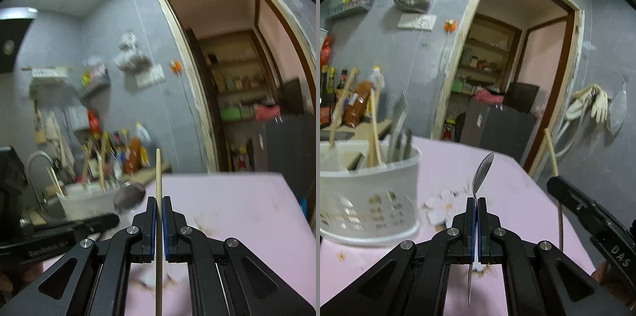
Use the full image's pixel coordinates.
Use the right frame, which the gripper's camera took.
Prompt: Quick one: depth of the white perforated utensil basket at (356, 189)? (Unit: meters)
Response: 0.101 m

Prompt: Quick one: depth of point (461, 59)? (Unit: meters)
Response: 1.608 m

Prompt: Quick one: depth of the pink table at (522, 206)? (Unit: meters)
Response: 0.317 m

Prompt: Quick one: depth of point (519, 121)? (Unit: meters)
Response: 1.235 m

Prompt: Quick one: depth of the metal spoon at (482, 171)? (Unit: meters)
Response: 0.129 m

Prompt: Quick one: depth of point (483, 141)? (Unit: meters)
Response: 1.203 m

